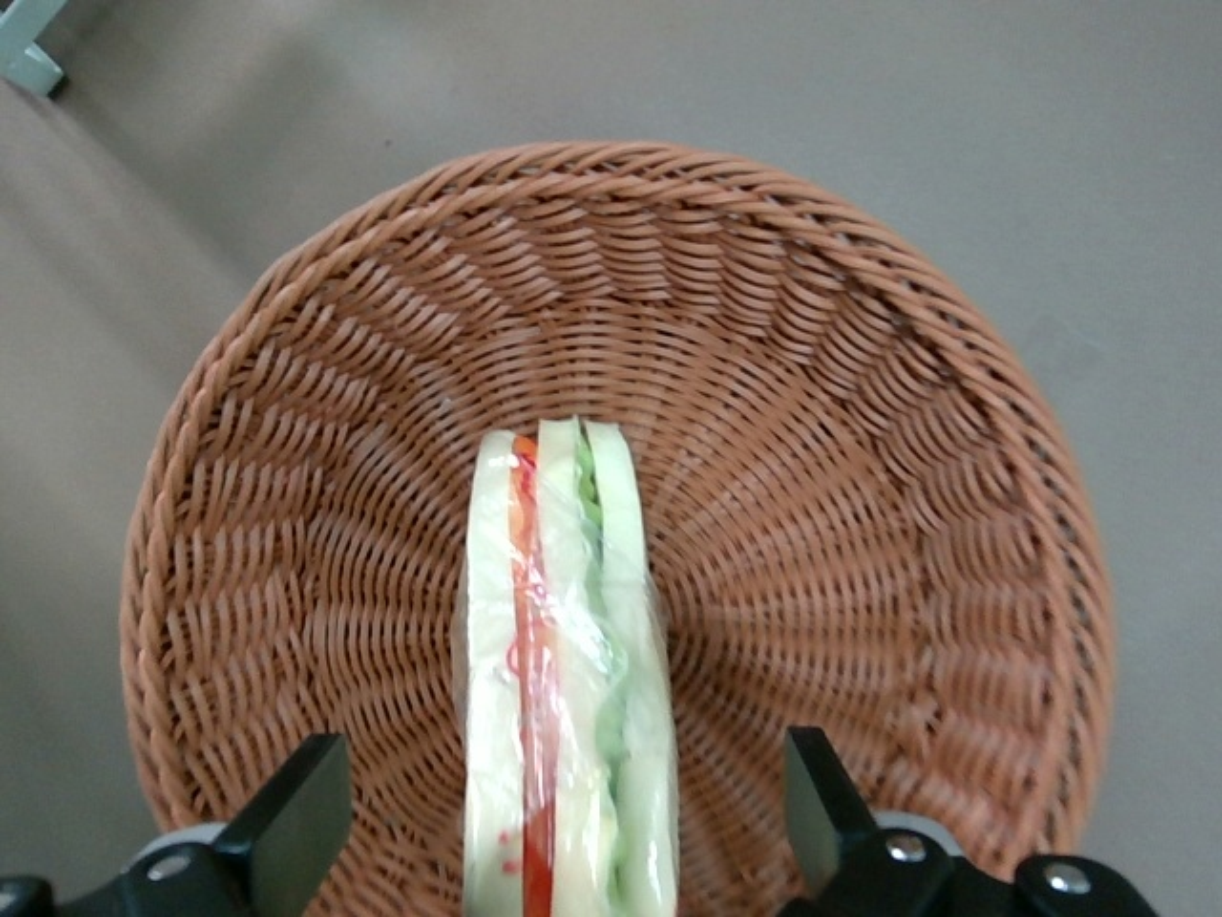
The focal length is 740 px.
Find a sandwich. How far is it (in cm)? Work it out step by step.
Location: (568, 669)
Opposite edges: (467, 668), (667, 667)
Size in the image = sqrt((667 - 467)^2 + (668 - 667)^2) = 200 px
Physical size: about 5.0 cm
Distance from the camera = focal length * physical size / size in the image = 740 * 5.0 / 200 = 18.5 cm
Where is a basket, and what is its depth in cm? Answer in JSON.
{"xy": [860, 480], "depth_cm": 25.0}
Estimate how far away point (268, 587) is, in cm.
26.3
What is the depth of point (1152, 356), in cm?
25.5
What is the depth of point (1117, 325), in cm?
25.5
